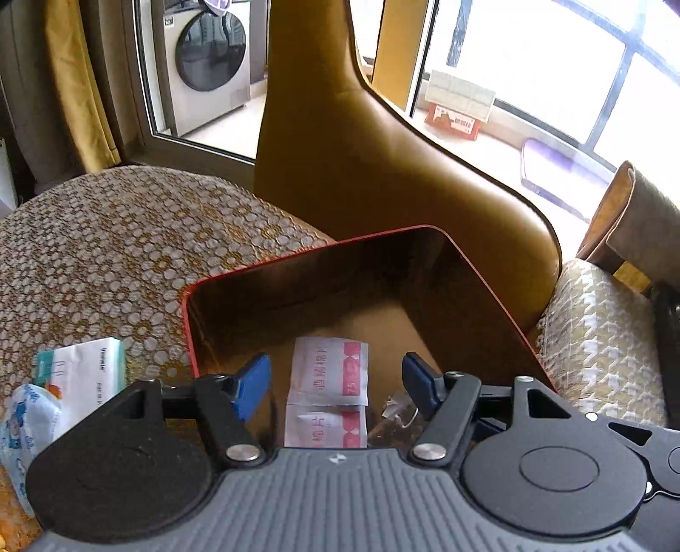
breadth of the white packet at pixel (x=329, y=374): 46 mm.
